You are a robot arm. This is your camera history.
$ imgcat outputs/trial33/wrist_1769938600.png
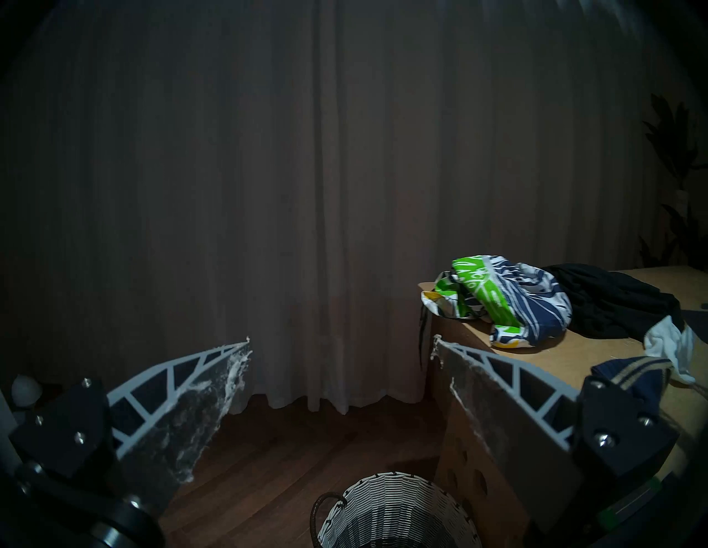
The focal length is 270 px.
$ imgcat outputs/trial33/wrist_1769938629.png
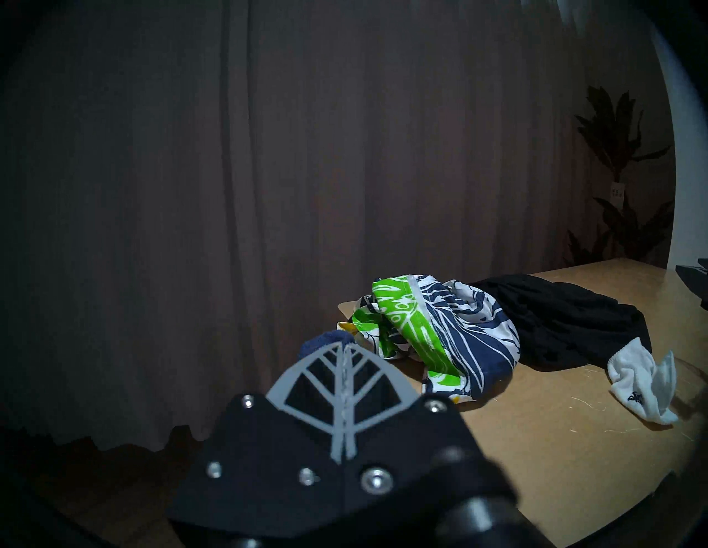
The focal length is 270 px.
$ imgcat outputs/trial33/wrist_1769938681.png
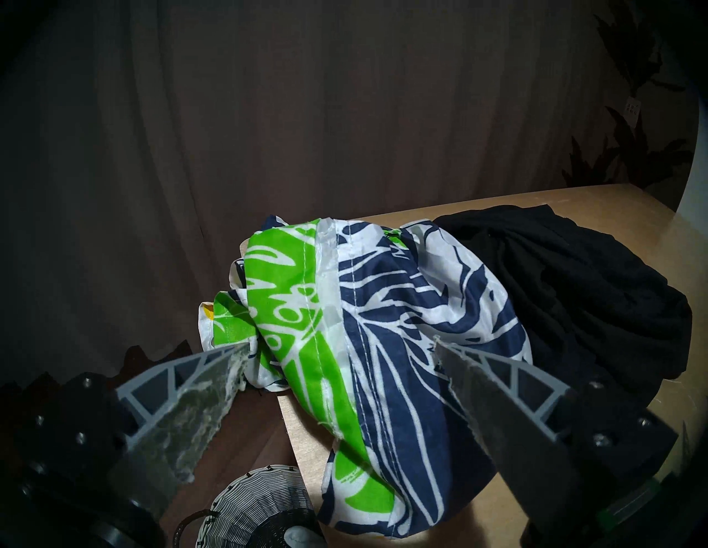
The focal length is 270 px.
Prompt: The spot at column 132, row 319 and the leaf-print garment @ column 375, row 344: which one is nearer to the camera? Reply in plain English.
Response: Between the spot at column 132, row 319 and the leaf-print garment @ column 375, row 344, the lens is nearest to the leaf-print garment @ column 375, row 344.

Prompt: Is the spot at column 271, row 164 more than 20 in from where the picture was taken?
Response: yep

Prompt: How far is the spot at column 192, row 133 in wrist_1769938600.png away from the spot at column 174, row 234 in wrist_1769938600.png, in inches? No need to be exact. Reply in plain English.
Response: The spot at column 174, row 234 in wrist_1769938600.png lies at a distance from the spot at column 192, row 133 in wrist_1769938600.png of about 14 in.

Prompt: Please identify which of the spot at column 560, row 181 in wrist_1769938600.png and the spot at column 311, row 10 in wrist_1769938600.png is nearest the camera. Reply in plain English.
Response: Looking at the spot at column 560, row 181 in wrist_1769938600.png and the spot at column 311, row 10 in wrist_1769938600.png, what sits nearer the lens is the spot at column 311, row 10 in wrist_1769938600.png.

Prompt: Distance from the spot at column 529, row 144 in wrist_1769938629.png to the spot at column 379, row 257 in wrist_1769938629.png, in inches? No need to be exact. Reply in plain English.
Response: The straight-line distance between the spot at column 379, row 257 in wrist_1769938629.png and the spot at column 529, row 144 in wrist_1769938629.png is 37 in.

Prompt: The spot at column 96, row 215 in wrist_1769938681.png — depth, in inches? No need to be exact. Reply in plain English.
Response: The spot at column 96, row 215 in wrist_1769938681.png appears at a camera distance of 25 in.

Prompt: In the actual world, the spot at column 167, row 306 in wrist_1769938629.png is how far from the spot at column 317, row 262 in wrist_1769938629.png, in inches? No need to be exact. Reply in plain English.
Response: Measured in 3D, the distance from the spot at column 167, row 306 in wrist_1769938629.png to the spot at column 317, row 262 in wrist_1769938629.png is 21 in.

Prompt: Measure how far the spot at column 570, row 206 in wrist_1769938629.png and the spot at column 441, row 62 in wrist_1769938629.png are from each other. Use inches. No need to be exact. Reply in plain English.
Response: The distance separating the spot at column 570, row 206 in wrist_1769938629.png and the spot at column 441, row 62 in wrist_1769938629.png is roughly 43 in.

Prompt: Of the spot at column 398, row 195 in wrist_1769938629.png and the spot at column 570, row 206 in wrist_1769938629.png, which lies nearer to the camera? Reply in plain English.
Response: The spot at column 398, row 195 in wrist_1769938629.png and the spot at column 570, row 206 in wrist_1769938629.png differ in depth, and the closer of them is the spot at column 398, row 195 in wrist_1769938629.png.

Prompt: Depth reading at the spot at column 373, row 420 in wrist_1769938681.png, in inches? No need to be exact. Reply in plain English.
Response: In camera coordinates, the spot at column 373, row 420 in wrist_1769938681.png has a depth of 4 in.

